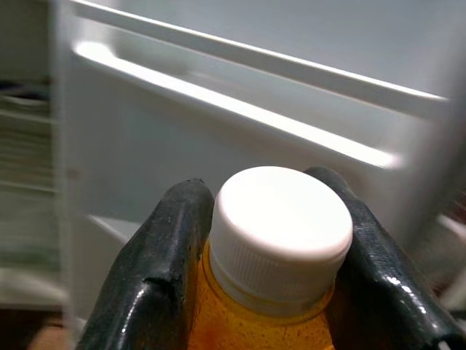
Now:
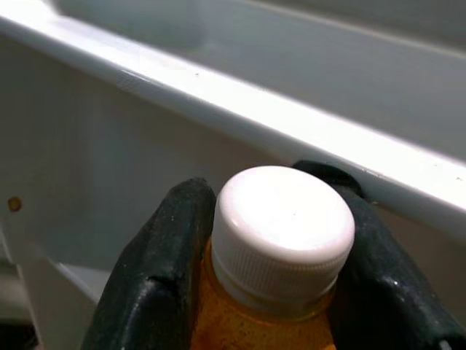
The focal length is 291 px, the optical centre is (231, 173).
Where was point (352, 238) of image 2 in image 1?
on the gripper
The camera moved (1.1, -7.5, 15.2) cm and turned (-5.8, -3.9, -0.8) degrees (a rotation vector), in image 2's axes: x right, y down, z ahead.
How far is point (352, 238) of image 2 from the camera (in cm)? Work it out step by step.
Match in image 1: it moves with the camera, so can't triangulate
Depth ≈ 6.1 cm
